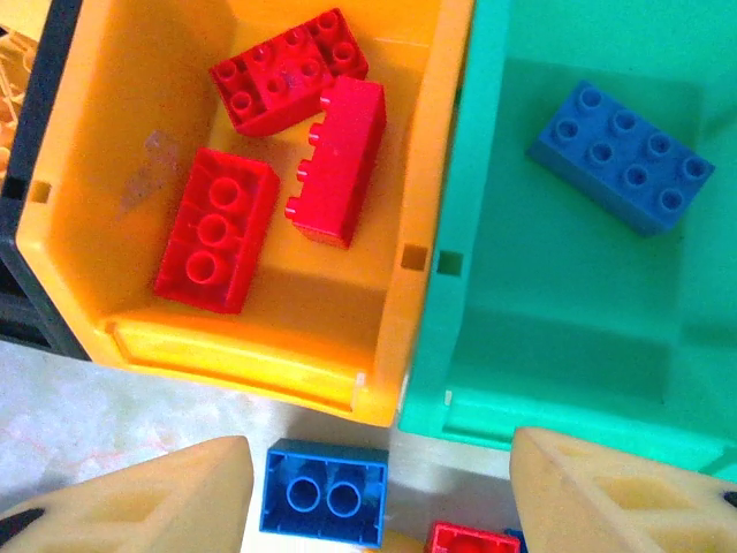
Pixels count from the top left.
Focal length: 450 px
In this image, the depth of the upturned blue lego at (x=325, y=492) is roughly 18 cm.
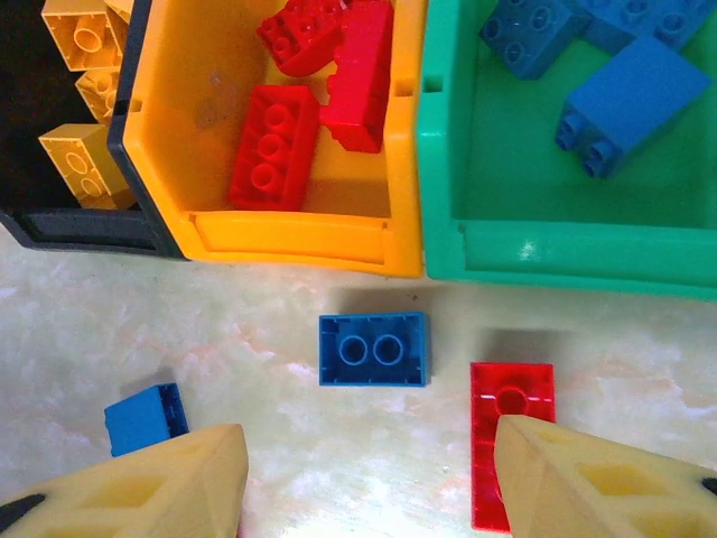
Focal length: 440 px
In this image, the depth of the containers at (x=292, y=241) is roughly 19 cm.
